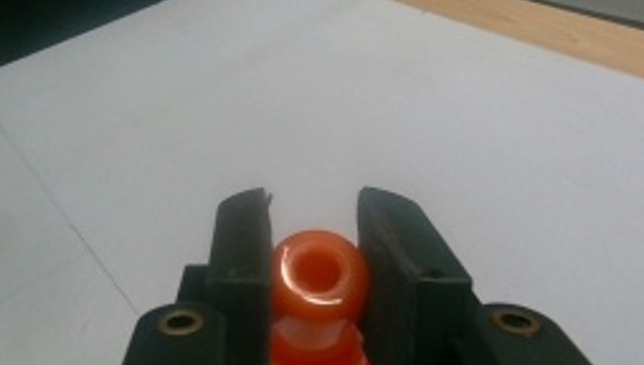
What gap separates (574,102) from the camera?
0.32 meters

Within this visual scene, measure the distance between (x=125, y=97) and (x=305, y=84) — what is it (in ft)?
0.40

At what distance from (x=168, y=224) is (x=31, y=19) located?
1.205 feet

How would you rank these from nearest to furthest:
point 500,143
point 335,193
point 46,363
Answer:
point 46,363 < point 335,193 < point 500,143

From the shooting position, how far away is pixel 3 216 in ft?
0.92

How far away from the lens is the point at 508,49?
1.229 ft

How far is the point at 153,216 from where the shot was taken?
27.3cm

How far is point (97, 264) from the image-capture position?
250mm

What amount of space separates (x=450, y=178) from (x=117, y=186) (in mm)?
176

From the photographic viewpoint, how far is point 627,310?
8.54 inches

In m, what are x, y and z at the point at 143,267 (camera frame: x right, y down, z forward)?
(-0.083, 0.039, 0.248)

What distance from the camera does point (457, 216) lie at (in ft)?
0.85

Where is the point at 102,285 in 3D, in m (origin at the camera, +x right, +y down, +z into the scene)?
(-0.100, 0.047, 0.241)

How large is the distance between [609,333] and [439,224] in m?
0.08

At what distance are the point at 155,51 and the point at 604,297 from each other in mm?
335

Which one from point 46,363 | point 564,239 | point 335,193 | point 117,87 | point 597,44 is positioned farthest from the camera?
point 597,44

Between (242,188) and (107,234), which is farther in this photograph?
(242,188)

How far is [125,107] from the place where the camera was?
356mm

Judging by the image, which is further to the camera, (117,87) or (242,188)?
(117,87)

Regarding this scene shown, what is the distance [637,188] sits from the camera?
0.27 metres

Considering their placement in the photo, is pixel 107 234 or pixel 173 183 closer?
pixel 107 234

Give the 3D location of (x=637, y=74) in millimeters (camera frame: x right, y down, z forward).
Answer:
(198, -68, 372)

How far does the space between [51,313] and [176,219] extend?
0.07 metres
